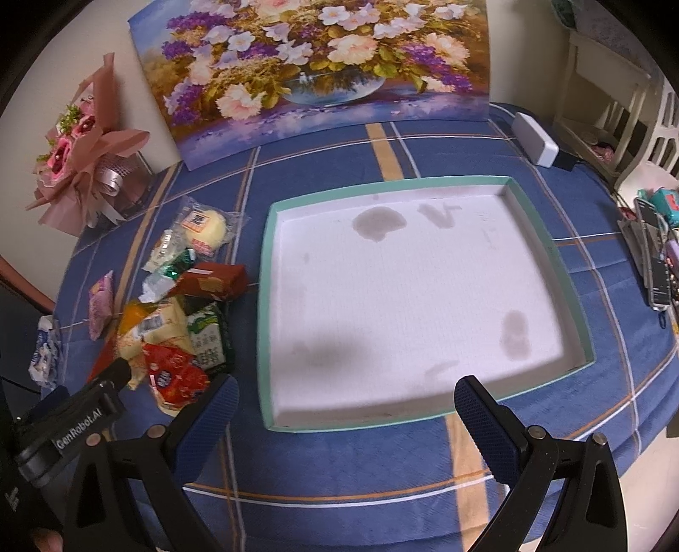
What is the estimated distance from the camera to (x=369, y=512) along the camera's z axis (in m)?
0.15

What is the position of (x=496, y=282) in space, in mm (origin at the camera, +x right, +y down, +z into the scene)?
(146, -16, 218)

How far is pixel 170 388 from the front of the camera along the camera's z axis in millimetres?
164

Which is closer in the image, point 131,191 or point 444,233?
point 444,233

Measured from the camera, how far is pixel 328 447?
0.600 ft

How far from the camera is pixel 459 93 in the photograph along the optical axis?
12.15 inches

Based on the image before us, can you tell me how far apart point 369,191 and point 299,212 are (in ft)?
0.27

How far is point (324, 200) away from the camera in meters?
0.27

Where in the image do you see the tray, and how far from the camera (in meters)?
[271,297], 0.239 meters

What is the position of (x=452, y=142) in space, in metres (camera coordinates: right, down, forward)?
(0.167, -0.239, 0.321)

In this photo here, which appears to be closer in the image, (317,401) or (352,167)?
(317,401)

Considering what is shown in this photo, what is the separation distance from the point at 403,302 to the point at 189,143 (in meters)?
0.46

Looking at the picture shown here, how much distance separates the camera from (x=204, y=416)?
0.07 meters

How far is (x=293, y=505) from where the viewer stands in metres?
0.16

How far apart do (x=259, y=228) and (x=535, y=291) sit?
313mm

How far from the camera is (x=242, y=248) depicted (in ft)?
0.93

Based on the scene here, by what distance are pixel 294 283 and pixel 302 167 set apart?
193mm

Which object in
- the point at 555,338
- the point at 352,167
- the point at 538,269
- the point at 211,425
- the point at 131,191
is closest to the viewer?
the point at 211,425
